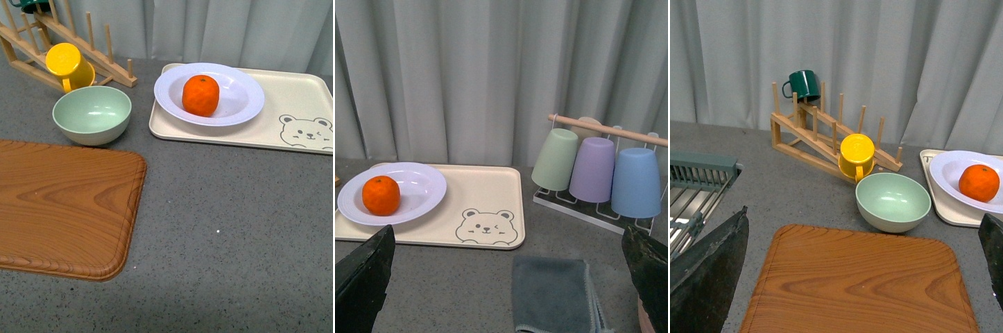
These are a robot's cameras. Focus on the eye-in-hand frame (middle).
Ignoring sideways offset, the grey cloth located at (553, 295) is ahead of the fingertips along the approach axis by 17.8cm.
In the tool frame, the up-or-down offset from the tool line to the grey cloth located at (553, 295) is 28.7cm down.
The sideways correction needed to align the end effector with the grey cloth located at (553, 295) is 9.8cm right.
